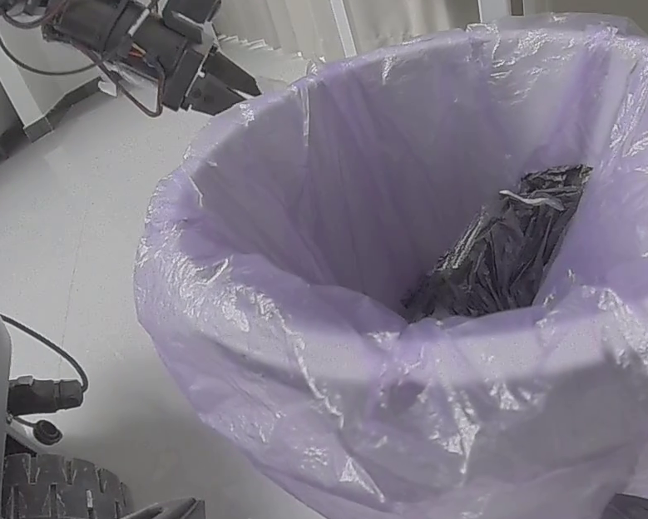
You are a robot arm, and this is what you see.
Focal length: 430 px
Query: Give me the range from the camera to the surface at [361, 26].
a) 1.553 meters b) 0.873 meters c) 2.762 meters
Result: b
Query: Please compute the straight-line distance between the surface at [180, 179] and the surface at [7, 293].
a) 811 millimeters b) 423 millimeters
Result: a
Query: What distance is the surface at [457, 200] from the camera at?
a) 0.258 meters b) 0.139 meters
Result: a
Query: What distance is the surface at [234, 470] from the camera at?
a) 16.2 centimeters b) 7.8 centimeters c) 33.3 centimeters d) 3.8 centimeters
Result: c
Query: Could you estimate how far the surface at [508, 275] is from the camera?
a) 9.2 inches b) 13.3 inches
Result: a
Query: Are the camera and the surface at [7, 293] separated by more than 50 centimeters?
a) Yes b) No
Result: a
